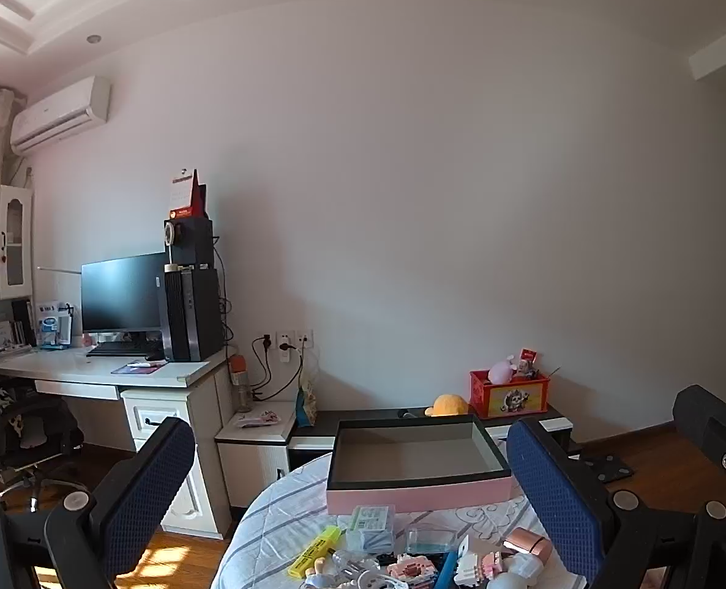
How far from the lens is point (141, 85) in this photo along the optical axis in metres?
1.655

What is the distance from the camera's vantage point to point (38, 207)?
1.695 m

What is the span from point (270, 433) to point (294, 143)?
1.298 m

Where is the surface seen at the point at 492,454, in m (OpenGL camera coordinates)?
(0.223, -0.270, -0.575)

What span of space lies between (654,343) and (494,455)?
73.21 inches

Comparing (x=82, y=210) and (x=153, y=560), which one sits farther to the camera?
(x=82, y=210)

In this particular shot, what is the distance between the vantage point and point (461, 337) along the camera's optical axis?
1702mm

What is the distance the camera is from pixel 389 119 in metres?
1.664

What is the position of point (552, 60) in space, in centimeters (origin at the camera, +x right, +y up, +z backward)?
(107.9, 132.9, -163.5)

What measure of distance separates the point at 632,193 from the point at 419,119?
1.258 meters

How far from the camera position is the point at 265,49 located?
1.646m

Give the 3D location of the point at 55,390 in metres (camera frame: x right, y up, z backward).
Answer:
(-1.300, -0.393, -1.166)

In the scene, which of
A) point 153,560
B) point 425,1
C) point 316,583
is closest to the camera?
point 316,583

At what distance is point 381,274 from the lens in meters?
1.691

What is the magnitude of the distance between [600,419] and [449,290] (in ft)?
3.868

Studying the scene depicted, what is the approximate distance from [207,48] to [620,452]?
3259 mm

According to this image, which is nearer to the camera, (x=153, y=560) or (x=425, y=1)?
(x=153, y=560)

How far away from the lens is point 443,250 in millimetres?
1686

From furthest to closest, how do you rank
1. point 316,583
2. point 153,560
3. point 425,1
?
point 425,1 > point 153,560 > point 316,583

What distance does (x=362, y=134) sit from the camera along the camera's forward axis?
1.667 metres

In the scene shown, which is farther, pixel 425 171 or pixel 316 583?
pixel 425 171

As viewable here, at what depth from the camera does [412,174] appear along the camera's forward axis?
1674mm

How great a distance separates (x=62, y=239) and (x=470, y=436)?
91.08 inches
